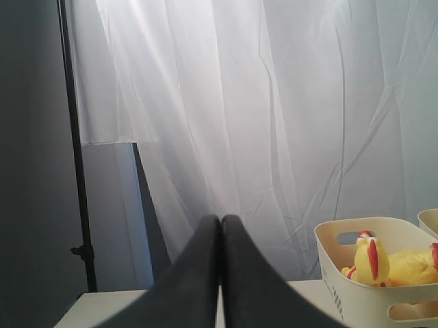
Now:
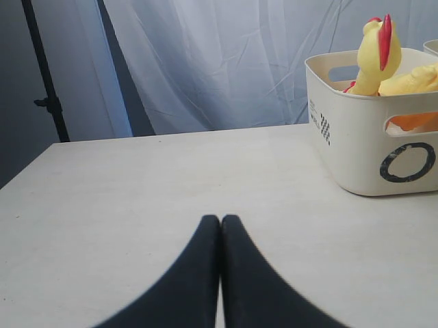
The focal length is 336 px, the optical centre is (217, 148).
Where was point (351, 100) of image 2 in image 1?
[355, 287]
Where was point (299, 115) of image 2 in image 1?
[314, 264]
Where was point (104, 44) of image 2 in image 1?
[136, 192]
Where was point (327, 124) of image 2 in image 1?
[339, 298]
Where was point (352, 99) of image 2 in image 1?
[356, 286]
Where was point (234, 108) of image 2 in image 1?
hidden
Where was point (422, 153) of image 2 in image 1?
out of view
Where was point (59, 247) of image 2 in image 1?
out of view
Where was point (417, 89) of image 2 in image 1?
[413, 275]
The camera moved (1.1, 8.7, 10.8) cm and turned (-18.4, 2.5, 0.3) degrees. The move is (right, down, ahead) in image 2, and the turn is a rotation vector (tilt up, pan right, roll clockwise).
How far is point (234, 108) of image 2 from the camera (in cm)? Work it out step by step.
Match in image 1: hidden, so can't triangulate
Depth by eye ≈ 88.3 cm
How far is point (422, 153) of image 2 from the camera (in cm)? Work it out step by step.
Match in image 1: out of view, so can't triangulate
Depth by eye ≈ 41.0 cm
